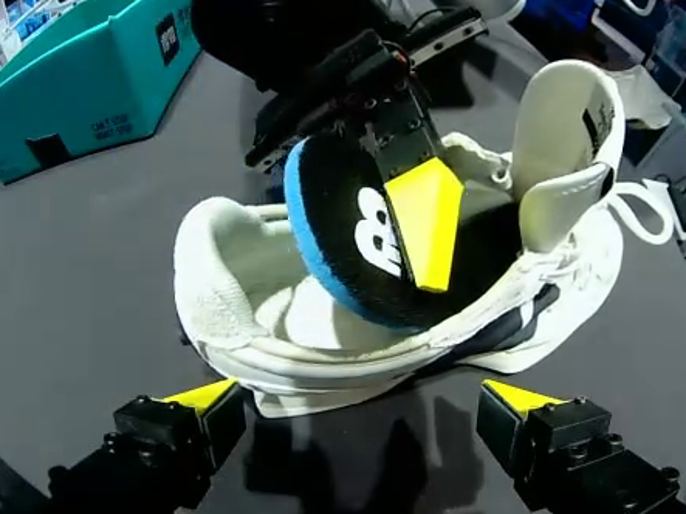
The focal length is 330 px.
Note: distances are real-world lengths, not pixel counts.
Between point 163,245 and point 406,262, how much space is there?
8.04 inches

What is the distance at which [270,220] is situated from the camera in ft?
0.417

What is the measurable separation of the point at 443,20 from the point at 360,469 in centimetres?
23.0

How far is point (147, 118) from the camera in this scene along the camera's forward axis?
274 mm

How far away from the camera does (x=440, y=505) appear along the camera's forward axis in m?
0.144

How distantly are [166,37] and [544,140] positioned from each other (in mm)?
388

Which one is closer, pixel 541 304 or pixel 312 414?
pixel 541 304

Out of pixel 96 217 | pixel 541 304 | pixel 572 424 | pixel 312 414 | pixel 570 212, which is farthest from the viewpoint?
pixel 96 217

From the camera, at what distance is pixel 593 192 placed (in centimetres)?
7.1

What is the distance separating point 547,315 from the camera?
0.153 meters

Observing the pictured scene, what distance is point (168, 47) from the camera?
28.2 centimetres

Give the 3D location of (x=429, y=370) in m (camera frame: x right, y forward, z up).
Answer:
(0.052, 0.186, -0.069)

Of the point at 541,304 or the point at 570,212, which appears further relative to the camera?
the point at 541,304

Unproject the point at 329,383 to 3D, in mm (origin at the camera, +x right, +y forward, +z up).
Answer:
(-6, 114, -46)

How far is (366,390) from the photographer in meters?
0.172

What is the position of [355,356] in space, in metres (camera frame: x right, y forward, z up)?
(0.004, 0.109, -0.034)

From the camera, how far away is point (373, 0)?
0.111 m

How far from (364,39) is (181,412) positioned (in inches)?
5.83

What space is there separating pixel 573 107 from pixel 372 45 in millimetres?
83

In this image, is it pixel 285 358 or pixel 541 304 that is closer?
pixel 285 358

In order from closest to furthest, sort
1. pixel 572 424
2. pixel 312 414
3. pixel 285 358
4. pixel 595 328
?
1. pixel 572 424
2. pixel 285 358
3. pixel 312 414
4. pixel 595 328

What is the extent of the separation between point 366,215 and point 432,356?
56mm

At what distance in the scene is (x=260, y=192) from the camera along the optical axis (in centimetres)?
25.1
